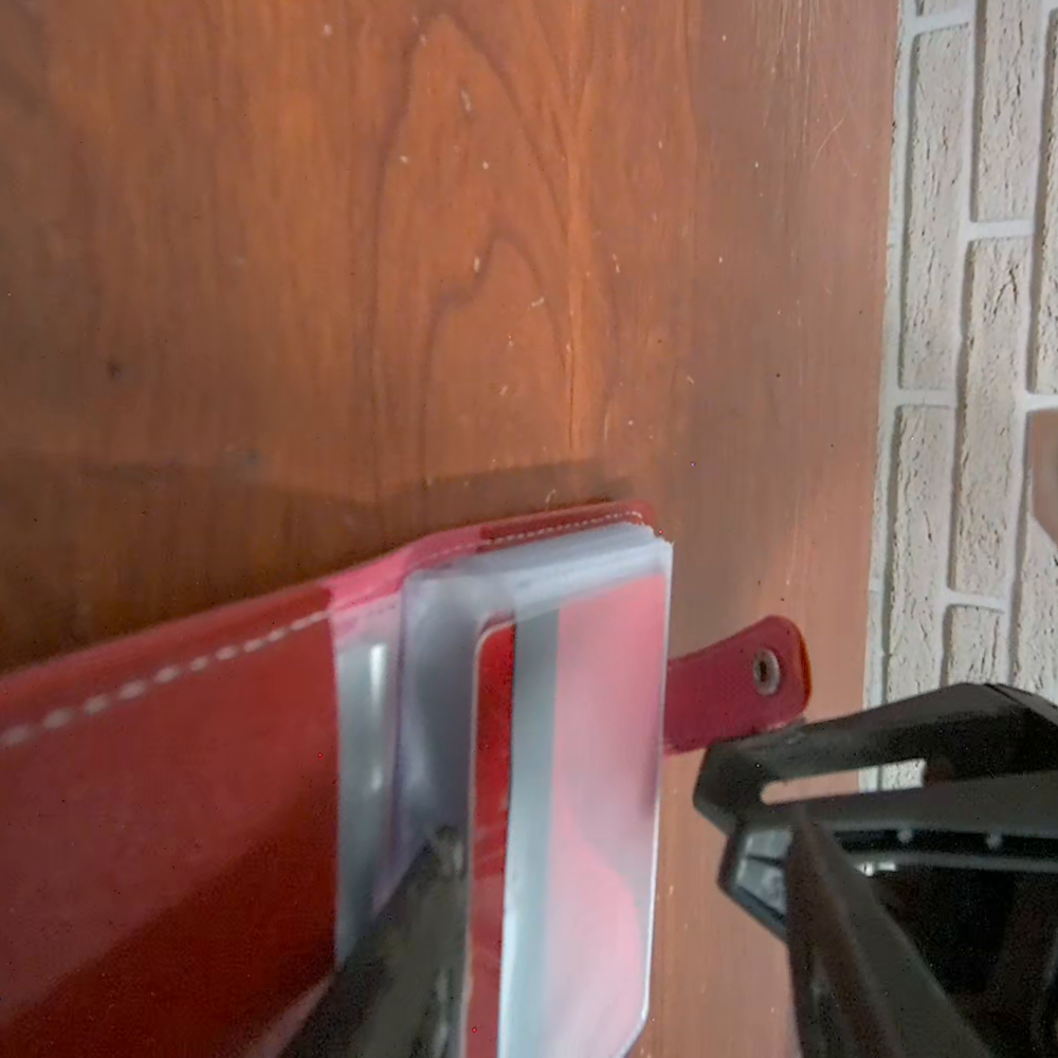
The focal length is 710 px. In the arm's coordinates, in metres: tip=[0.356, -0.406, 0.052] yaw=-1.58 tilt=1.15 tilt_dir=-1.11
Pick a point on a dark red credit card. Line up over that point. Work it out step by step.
Dark red credit card: at (601, 754)
Where the gripper would land: (512, 829)
Offset right in the picture: about 0.023 m
Offset up in the picture: about 0.000 m
Picture right, in the arm's axes = (cos(yaw), sin(yaw)) = (cos(-1.58), sin(-1.58)) = (-0.009, -1.000)
Picture up, in the arm's axes = (-sin(yaw), cos(yaw)) = (1.000, -0.009)
Move = offset right * picture right + offset up * picture up = 0.023 * (-0.009, -1.000) + 0.000 * (1.000, -0.009) = (0.000, -0.023) m
Goal = tip + move = (0.356, -0.406) + (0.000, -0.023) = (0.356, -0.429) m
Distance to move = sqrt(0.000^2 + (-0.023)^2) = 0.023 m
Lined up before the move (within 0.02 m)? 0.023 >= 0.02, so no
